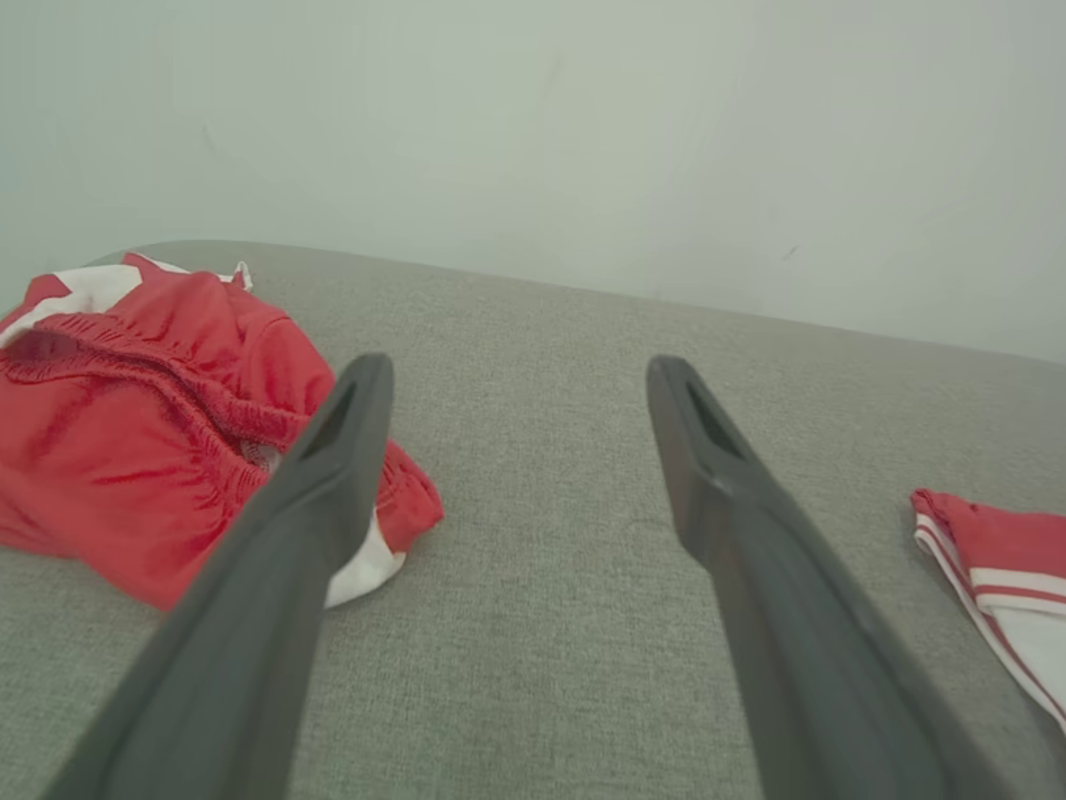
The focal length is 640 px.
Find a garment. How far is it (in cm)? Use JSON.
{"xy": [96, 434], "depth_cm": 24.7}
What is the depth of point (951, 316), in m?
0.662
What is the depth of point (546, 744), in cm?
18.9
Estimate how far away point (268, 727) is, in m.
0.063
